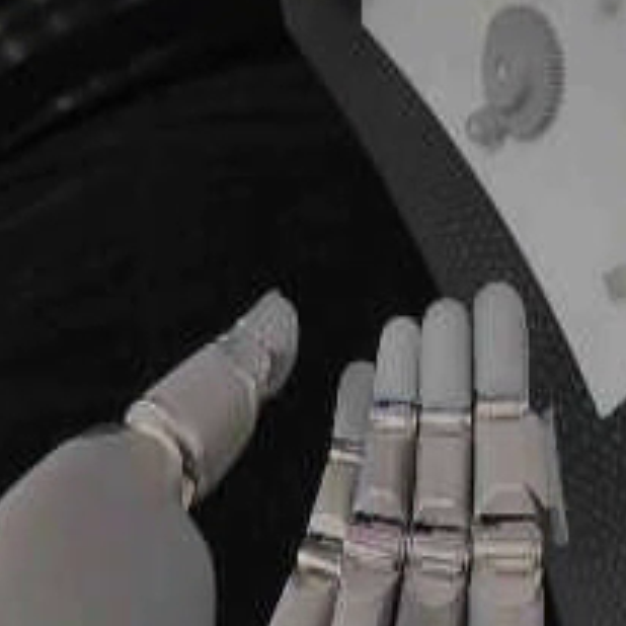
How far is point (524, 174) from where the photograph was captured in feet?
0.83

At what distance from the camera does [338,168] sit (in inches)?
39.64

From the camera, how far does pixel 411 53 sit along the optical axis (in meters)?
0.36

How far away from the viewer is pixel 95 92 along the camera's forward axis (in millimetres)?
1218

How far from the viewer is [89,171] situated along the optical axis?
108.3 cm

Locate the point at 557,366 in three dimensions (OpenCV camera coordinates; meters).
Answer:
(0.163, 0.019, 0.257)

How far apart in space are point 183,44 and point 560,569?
1.42m

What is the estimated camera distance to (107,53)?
115.8cm

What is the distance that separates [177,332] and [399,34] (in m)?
0.57

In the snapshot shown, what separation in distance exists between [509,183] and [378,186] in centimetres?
71.0

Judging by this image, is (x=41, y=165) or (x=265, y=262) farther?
(x=41, y=165)

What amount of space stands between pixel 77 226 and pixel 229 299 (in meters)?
0.49

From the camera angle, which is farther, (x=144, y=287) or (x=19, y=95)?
(x=19, y=95)

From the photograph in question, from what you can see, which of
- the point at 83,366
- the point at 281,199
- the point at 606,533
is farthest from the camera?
the point at 281,199

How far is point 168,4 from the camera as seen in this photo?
1142mm

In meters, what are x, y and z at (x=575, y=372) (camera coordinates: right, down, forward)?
(0.167, 0.020, 0.240)

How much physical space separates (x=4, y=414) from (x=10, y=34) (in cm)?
94.7

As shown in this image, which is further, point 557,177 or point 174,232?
point 174,232

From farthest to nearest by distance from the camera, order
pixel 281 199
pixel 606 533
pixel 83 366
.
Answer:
pixel 281 199 > pixel 83 366 > pixel 606 533

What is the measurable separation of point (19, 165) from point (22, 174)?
70 millimetres

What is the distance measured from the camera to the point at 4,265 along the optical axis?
911mm

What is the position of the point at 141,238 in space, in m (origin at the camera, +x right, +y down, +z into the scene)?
(-0.384, -0.150, 0.908)

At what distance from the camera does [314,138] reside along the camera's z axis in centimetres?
108.1
